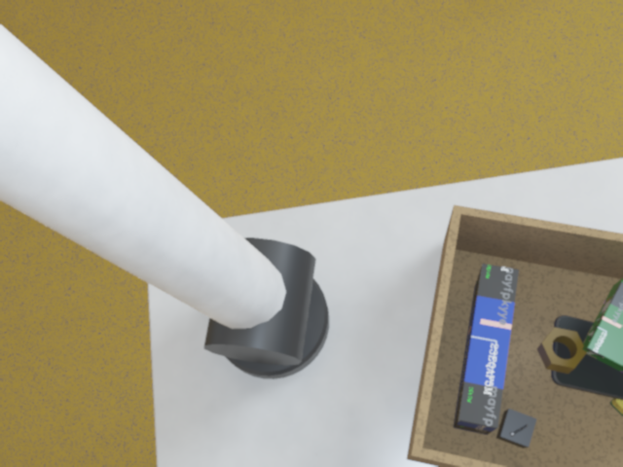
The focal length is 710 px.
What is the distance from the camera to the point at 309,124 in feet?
5.807

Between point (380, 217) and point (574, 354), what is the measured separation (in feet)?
0.935

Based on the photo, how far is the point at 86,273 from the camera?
1.688 metres

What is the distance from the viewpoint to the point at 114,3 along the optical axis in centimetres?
194.5

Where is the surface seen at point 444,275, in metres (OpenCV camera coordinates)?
(0.136, 0.043, 0.728)

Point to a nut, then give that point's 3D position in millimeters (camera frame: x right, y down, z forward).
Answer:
(568,341), at (261, 109, 722)

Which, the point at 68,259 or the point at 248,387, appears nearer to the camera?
the point at 248,387

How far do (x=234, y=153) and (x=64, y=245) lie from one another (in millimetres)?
467

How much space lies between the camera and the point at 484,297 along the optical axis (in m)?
0.744

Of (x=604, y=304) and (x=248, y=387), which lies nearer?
(x=604, y=304)

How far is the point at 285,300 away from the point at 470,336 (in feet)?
0.654

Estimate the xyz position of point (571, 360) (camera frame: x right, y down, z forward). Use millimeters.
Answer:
(258, 126, 704)

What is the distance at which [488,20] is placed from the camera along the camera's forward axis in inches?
71.85

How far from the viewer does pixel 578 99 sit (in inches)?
68.08

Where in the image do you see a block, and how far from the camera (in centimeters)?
(514, 424), 75.6 centimeters

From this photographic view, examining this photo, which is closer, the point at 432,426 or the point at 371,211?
the point at 432,426

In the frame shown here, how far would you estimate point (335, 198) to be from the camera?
1.697 meters

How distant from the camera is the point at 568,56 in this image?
1770 millimetres

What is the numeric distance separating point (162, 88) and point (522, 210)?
3.995 feet
